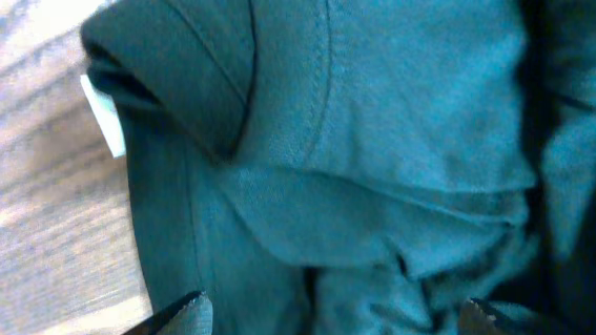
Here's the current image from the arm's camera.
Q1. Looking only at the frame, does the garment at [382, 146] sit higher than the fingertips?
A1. Yes.

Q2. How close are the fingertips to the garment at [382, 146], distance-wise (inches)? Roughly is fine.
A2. It measures 2 in.

